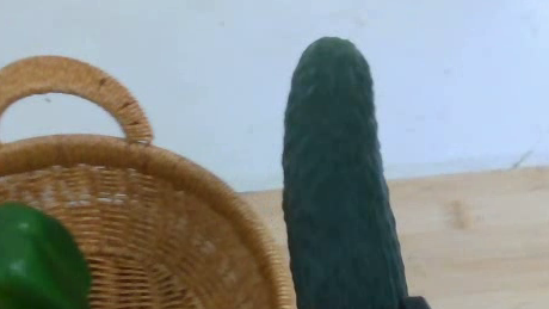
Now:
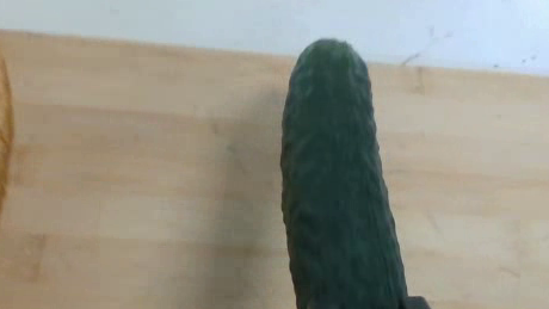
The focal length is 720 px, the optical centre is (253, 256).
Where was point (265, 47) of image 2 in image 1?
[411, 168]
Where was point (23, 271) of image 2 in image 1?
out of view
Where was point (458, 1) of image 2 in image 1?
out of view
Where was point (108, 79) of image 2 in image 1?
hidden
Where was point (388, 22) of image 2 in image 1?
[501, 129]
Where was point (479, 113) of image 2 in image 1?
out of view
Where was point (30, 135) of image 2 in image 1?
hidden
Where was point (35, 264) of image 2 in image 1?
out of view
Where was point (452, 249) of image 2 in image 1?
out of view
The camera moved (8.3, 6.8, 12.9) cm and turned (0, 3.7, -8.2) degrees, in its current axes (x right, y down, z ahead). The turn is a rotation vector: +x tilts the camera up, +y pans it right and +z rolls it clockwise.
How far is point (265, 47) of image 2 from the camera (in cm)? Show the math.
Same point in image 1: (411, 168)
Lens distortion: small
With the camera's turn undone = (411, 168) rotated by (0, -3.7, 8.2) degrees = (374, 189)
Parallax in y = 189 - 47 = 142 px
Pixels from centre = 189 - 256 = -67 px
Depth = (focal length * move down - pixels from centre * move ahead) / parallax = (720 * 6.8 - (-67) * 12.9) / 142 = (4896 - (-864.3)) / 142 = 5760.3 / 142 = 40.6 cm
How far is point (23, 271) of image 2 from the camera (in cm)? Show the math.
Same point in image 1: out of view, so can't triangulate
Depth by eye ~ 32.1 cm
